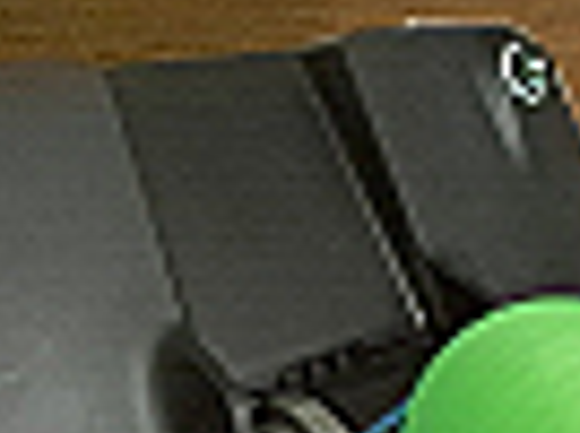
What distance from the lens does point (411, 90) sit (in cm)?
62.5

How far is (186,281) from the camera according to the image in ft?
1.676

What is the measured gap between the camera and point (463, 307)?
22.43 inches

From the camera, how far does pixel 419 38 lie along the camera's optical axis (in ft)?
2.134

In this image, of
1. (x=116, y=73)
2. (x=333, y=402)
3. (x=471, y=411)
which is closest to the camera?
(x=471, y=411)

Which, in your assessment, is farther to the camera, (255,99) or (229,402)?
(255,99)

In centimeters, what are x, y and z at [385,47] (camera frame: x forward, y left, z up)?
(63.1, -7.7, 13.6)

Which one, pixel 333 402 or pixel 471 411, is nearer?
pixel 471 411

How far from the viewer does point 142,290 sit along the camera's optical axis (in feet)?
1.512

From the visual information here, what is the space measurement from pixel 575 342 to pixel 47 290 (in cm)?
34.8

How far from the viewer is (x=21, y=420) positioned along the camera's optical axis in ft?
1.368

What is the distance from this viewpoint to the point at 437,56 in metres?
0.651

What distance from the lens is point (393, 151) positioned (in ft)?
1.950

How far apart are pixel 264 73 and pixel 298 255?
16.0 cm

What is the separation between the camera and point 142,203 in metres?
0.481

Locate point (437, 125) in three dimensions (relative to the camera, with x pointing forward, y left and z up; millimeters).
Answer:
(625, -117, 73)

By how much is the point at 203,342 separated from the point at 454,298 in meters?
0.191

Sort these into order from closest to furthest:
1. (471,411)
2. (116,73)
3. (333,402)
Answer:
(471,411)
(333,402)
(116,73)

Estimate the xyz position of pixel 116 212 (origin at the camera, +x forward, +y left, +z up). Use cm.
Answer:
(47.4, 10.4, 0.3)

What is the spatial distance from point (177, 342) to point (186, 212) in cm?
11.0

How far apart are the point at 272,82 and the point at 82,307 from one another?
10.21 inches

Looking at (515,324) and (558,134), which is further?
(558,134)

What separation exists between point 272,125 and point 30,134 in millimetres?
196
